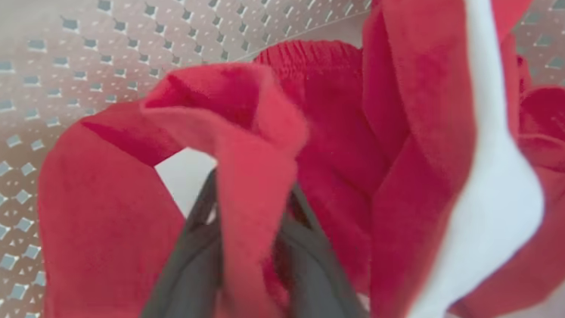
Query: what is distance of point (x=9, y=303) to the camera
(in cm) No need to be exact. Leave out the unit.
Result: 15
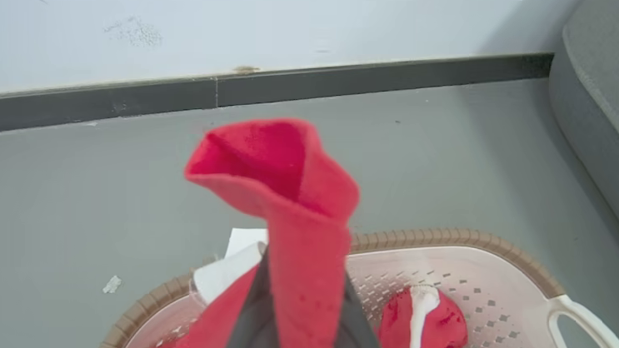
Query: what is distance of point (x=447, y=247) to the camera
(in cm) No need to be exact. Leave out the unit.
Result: 27
